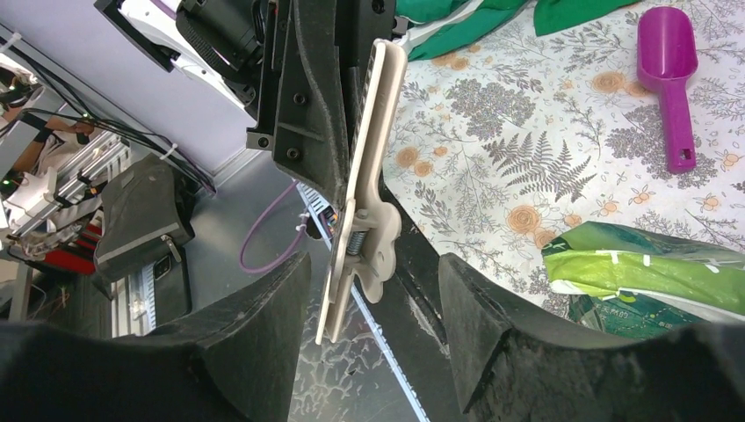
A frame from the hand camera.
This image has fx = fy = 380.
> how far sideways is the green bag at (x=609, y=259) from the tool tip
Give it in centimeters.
To be in line with the green bag at (x=609, y=259), the fingertips should slide 15.7 centimeters right.
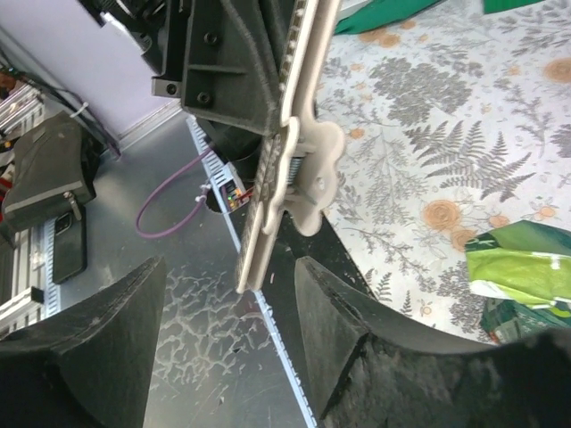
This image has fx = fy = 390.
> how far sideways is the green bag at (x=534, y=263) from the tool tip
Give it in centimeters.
To be in line with the green bag at (x=534, y=263), the fingertips should slide 18.1 centimeters right.
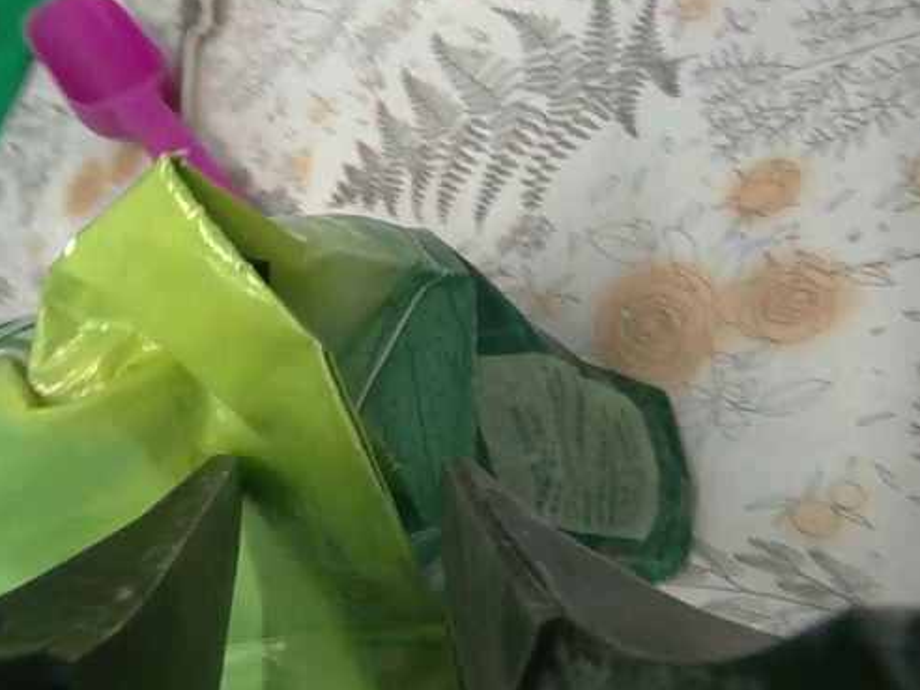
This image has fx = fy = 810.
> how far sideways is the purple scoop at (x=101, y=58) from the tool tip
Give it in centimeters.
To be in line with the purple scoop at (x=101, y=58), the fingertips should slide 13.7 centimeters left.
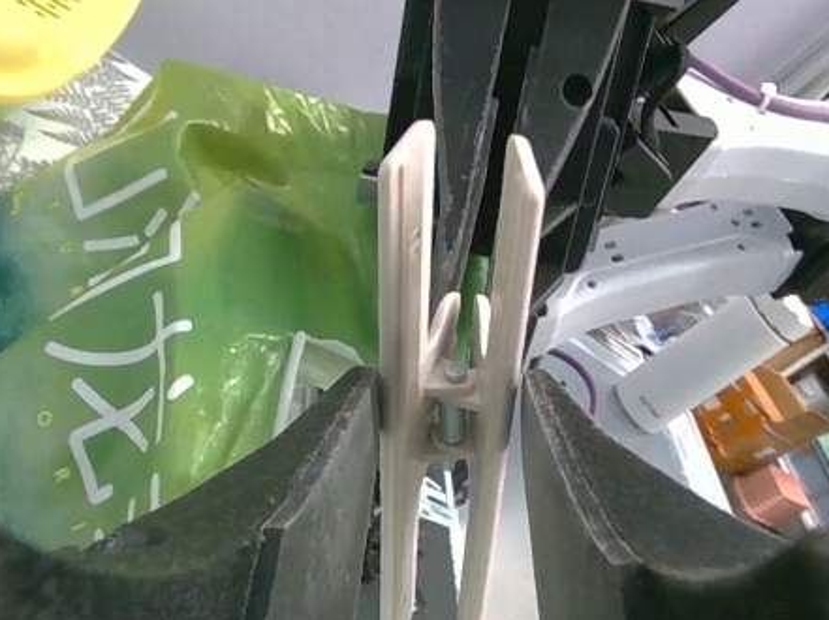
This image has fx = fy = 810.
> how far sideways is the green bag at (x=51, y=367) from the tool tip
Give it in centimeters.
To be in line with the green bag at (x=51, y=367), the fingertips should slide 10.1 centimeters left.
